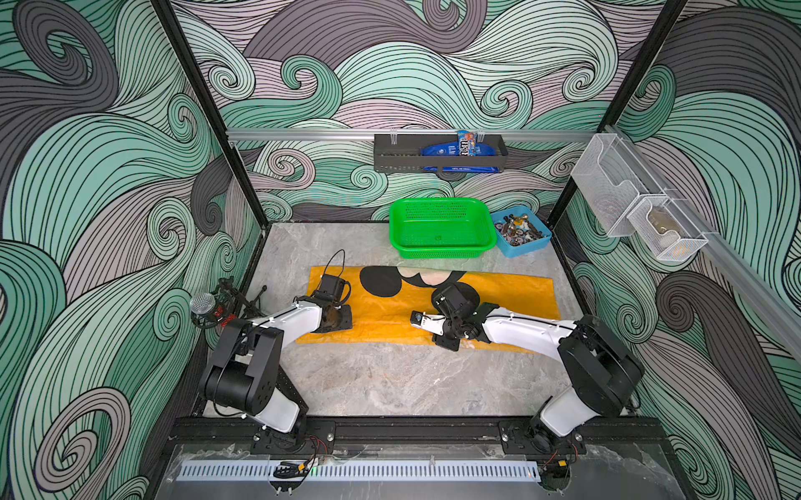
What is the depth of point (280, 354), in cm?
48.8
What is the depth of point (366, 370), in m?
0.861
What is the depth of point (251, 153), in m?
1.040
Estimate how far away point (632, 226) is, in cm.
73.5
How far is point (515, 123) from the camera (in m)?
0.960
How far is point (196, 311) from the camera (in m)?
0.694
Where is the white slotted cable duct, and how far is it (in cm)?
(524, 471), 70.9 cm
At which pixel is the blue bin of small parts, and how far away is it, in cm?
(519, 231), 119.9 cm
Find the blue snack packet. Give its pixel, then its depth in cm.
(467, 144), 91.5 cm
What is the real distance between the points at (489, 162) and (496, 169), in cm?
3.1
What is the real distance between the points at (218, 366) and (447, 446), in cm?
57.1
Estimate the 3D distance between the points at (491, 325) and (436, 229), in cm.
65.0
